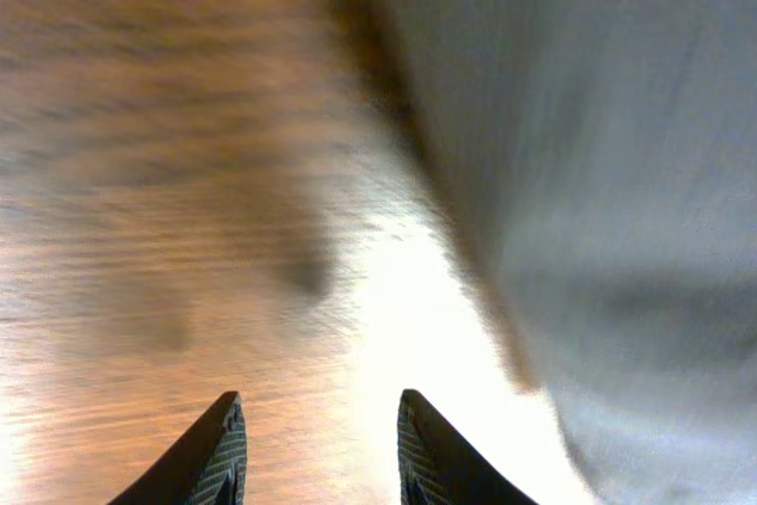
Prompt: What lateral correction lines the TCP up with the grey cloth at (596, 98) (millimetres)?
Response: Right by 57mm.

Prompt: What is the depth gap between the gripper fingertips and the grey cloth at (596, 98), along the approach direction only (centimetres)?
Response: 2.8cm.

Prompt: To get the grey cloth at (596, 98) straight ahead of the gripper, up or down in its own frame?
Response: Up.

